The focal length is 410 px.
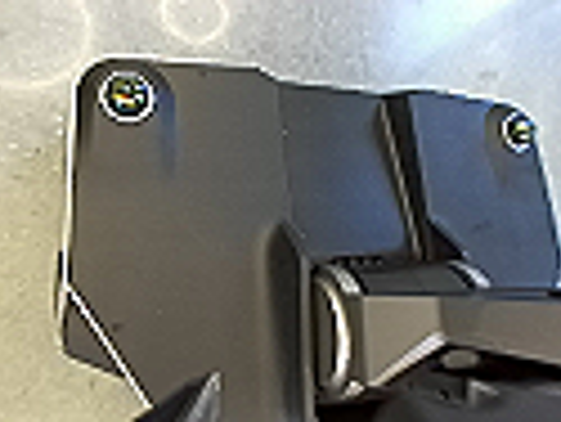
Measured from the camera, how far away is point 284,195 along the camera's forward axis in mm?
458

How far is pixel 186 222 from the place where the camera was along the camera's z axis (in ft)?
1.38

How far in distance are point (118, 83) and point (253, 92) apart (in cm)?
14.9

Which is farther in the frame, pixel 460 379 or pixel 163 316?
pixel 163 316

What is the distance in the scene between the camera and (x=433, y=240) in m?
0.52

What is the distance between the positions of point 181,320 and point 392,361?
19.9 cm

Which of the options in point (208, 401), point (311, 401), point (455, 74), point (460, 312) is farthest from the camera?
point (455, 74)

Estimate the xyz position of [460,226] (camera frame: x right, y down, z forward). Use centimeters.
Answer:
(23.7, 2.1, 54.3)

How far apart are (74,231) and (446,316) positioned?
33.6 centimetres

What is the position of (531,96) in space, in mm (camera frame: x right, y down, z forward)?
(629, -287, 1030)

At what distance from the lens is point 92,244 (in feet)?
1.29

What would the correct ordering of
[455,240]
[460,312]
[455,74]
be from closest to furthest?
[460,312] < [455,240] < [455,74]

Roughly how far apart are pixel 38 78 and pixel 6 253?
0.968ft

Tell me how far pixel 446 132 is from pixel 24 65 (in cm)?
68.1

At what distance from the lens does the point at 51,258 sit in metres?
0.66

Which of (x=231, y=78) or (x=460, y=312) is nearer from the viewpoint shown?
(x=460, y=312)

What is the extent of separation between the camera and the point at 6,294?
64.1cm

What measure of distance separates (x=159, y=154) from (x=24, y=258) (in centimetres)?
38.9

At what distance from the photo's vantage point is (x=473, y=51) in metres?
0.97

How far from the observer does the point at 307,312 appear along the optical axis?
1.309 ft

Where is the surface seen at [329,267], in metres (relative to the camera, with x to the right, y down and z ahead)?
(0.048, 0.055, 0.402)

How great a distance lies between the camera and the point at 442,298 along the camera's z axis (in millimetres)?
295
